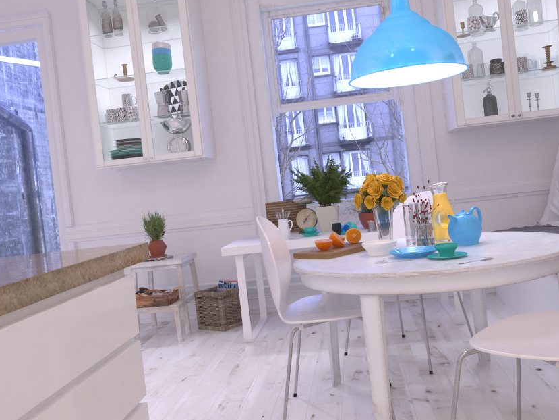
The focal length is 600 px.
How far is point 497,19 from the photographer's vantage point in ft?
13.3

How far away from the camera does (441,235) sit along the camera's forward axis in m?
2.64

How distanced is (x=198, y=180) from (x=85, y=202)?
0.95 metres

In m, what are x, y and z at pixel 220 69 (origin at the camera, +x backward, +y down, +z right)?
(-4.70, -1.10, -0.46)

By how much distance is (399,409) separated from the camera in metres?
2.44

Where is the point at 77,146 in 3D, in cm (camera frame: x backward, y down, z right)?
(-488, -52, -163)

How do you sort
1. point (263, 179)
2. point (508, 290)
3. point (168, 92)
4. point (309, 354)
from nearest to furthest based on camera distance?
point (309, 354), point (508, 290), point (168, 92), point (263, 179)

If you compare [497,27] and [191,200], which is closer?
[497,27]

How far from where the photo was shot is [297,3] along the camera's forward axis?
183 inches

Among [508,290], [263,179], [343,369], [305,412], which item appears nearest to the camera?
[305,412]

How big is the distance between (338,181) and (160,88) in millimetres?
1478

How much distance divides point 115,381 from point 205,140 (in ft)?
10.6

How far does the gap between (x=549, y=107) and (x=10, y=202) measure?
463 cm

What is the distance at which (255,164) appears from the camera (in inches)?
185

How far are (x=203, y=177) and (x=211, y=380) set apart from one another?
2010 millimetres

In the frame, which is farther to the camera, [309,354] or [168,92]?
[168,92]

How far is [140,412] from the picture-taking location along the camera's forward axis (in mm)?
1452

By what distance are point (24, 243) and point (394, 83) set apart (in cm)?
405

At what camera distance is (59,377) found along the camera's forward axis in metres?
1.10

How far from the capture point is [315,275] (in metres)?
2.20

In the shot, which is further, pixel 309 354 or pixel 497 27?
pixel 497 27

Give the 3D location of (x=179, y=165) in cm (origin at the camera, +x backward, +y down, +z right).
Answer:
(-478, -36, -79)

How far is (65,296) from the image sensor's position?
1192 mm
